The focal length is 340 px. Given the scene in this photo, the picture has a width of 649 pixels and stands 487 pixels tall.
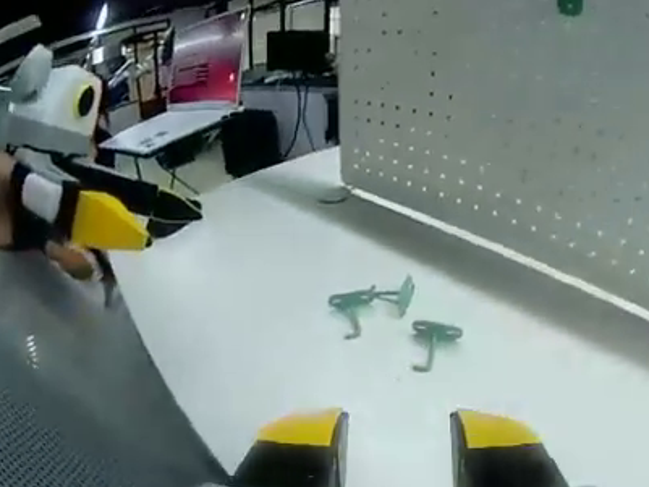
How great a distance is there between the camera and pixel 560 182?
28.8cm

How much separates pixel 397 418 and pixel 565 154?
29.6cm

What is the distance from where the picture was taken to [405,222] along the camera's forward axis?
46.5 cm

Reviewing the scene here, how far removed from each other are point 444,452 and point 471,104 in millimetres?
346

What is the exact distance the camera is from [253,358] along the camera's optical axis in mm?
284

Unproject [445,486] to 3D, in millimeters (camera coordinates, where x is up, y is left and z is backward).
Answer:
(-157, -70, -170)

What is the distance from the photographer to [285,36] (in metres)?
2.52

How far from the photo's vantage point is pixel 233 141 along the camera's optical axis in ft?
8.83

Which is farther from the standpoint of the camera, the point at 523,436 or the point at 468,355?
the point at 468,355

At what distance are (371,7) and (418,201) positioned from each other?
28.2 cm

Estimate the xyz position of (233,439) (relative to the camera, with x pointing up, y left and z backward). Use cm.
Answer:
(-14.1, 7.3, -21.7)

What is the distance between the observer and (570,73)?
0.769ft

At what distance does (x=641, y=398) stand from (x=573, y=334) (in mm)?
100

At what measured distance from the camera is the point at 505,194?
0.35m

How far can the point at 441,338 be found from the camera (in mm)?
281

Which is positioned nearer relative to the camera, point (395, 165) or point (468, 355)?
point (468, 355)

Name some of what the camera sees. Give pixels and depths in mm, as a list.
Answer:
- smaller (429, 334): 287 mm
- larger (347, 300): 330 mm
- white table (615, 405): 181 mm
- white pegboard mounting plate (615, 97): 208 mm
